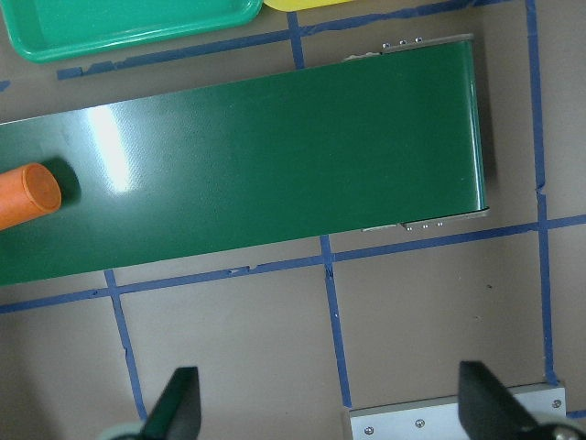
How far does the hand have to reach forward to get level with the orange cylinder? Reply in plain English.
=> 212mm forward.
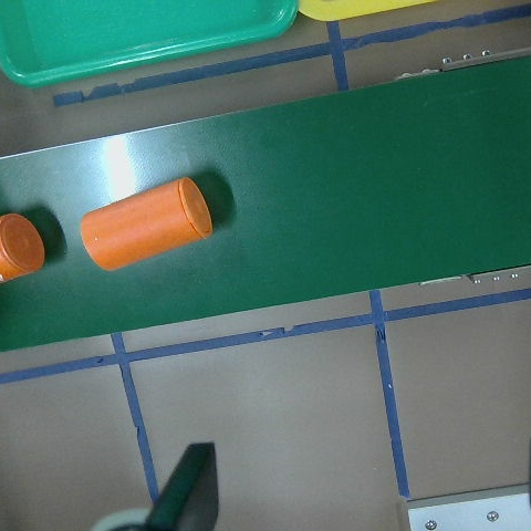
How far does the hand have to reach forward to get level with the teal-green tray @ (x=48, y=41)? Reply in plain English.
=> 298mm forward.
